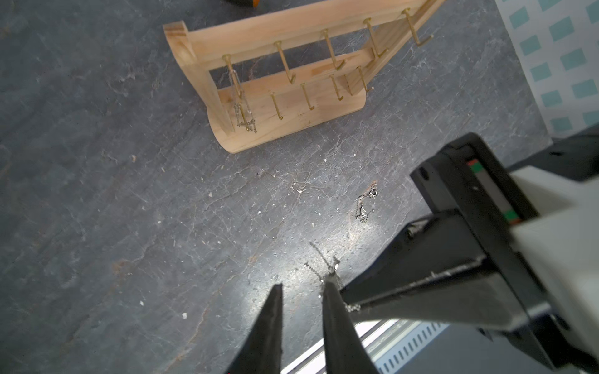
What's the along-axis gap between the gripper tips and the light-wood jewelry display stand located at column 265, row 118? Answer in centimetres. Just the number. 26.1
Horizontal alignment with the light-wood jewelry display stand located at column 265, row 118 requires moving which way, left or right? left
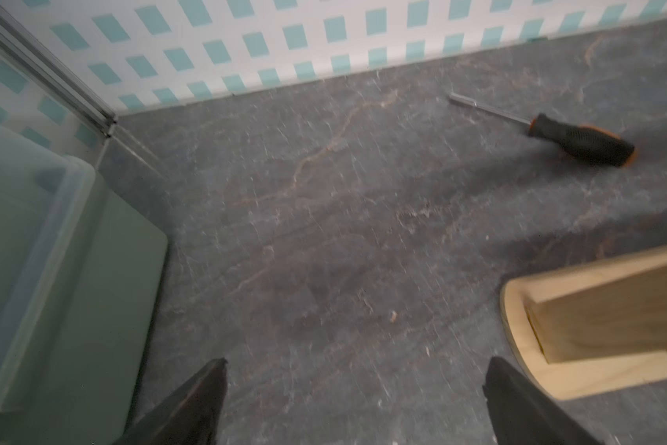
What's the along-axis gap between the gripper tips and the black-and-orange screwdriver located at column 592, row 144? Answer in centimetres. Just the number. 21.4
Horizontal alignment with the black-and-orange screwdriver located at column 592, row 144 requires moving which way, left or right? right
